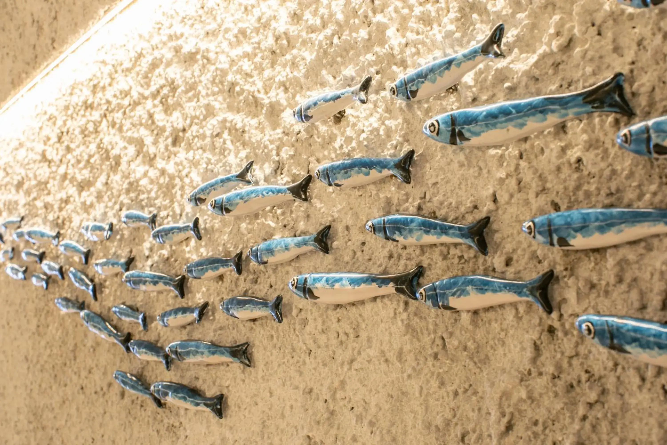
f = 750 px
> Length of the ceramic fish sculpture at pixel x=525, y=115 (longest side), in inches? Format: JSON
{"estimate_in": 7.1}
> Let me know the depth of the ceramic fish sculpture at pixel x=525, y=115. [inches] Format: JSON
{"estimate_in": 26.3}
